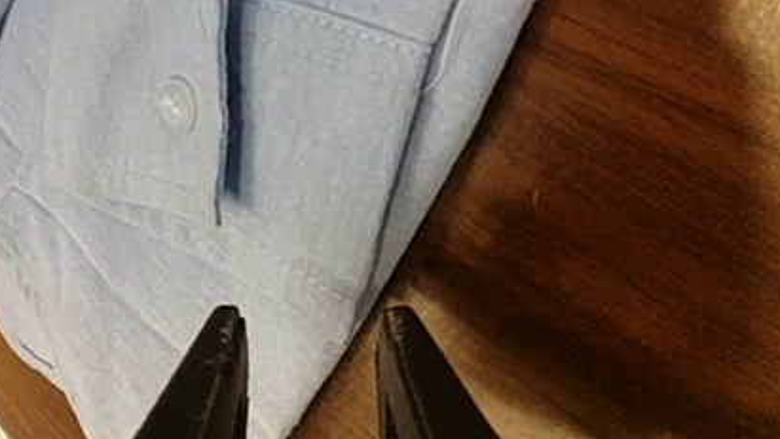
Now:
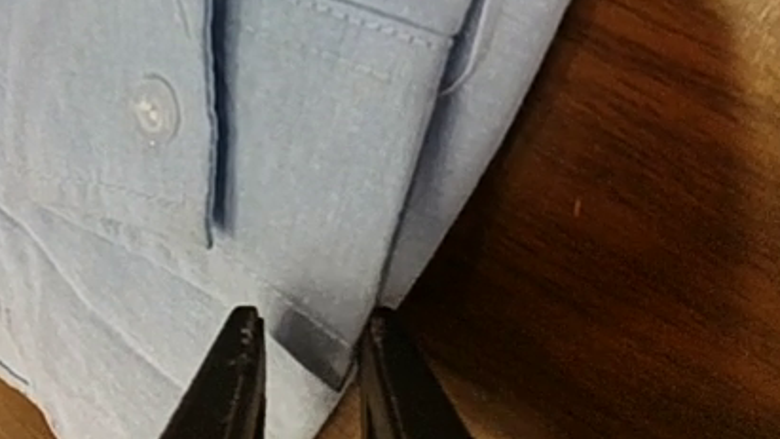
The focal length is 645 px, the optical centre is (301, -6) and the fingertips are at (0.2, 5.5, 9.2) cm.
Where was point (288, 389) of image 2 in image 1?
[297, 348]
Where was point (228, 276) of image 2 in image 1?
[245, 252]
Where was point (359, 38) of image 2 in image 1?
[355, 47]
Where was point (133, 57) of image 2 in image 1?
[160, 61]
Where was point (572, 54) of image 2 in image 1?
[529, 61]
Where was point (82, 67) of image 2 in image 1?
[115, 70]
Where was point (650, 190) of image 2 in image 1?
[598, 183]
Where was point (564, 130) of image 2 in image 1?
[522, 127]
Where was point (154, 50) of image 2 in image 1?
[178, 54]
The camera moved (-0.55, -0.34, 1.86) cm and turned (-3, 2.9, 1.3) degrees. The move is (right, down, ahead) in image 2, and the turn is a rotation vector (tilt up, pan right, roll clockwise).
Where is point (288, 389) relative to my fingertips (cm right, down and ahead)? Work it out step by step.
Match in image 1: (297, 348)
Lens distortion: too large to triangulate
Depth ≈ 10.6 cm
Right of the camera ≈ -0.2 cm
Down from the camera ≈ 7.4 cm
Offset = (right, down, depth) − fingertips = (-0.2, 7.4, 10.6) − (0.2, 5.5, 9.2) = (-0.4, 1.9, 1.4) cm
Between the fingers? no
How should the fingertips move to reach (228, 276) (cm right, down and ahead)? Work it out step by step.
Match in image 1: (245, 252)
Lens distortion: large, but it has little effect on this depth
Corrected for the turn = (245, 252) rotated by (3, -2.9, -1.3) degrees = (219, 216)
Disparity in y = 216 − 276 = -60 px
Pixels from centre = 216 − (-6) = 222 px
Depth = (focal length × move down − pixels from centre × move ahead) / disparity = (645 × (-0.34) − 222 × 1.86) / (-60) = (-219.3 − 412.92) / (-60) = -632.22 / (-60) = 10.5 cm
Right of the camera ≈ -1.3 cm
Down from the camera ≈ 4.9 cm
Offset = (right, down, depth) − fingertips = (-1.3, 4.9, 10.5) − (0.2, 5.5, 9.2) = (-1.5, -0.6, 1.3) cm
Between the fingers? maybe
